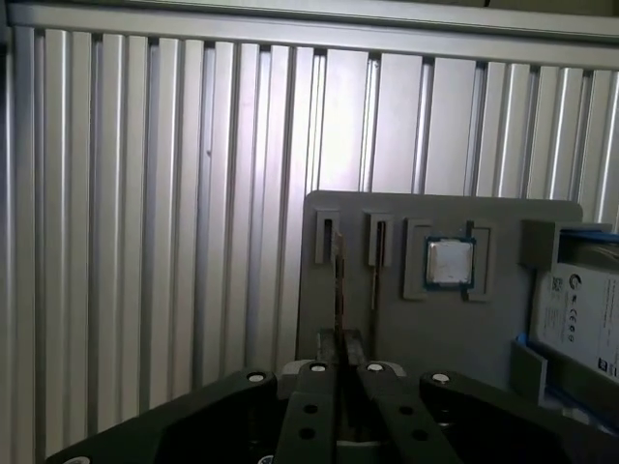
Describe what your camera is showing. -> My black gripper reaches towards a grey panel holding computer parts, with a ridged silvery metal surface behind it.
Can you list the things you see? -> I see a grey panel with holders, a square silver processor, thin upright strips, a drive-like item with a white label, a ridged metal surface and my black gripper.
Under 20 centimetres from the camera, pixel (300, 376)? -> Yes
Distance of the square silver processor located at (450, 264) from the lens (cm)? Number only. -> 26.6
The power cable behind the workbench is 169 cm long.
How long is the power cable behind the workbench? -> 169 cm
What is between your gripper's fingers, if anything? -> A thin, upright strip seen edge-on
